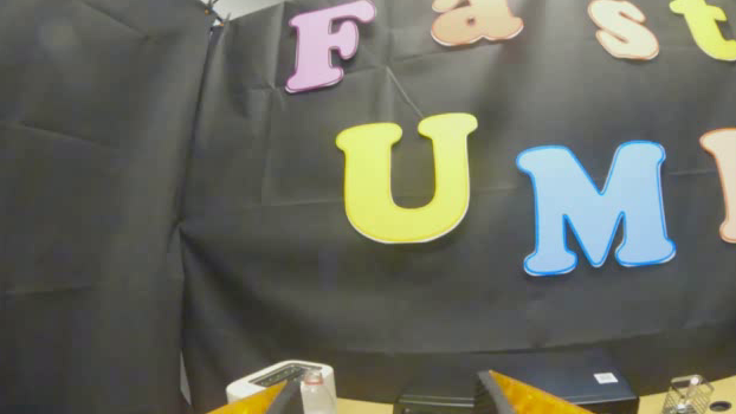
Please give distance of the surface at (x=484, y=266) from the surface at (x=677, y=156). 577 millimetres
Does the surface at (x=677, y=156) or the surface at (x=120, y=301) sit farther from the camera? the surface at (x=120, y=301)
Which one is more distant from the lens: the surface at (x=683, y=85) or the surface at (x=219, y=188)? the surface at (x=219, y=188)
camera to the surface at (x=115, y=20) distance pls 808 millimetres
Please tell me the depth of the surface at (x=131, y=176) as seen from the camera. 891 millimetres
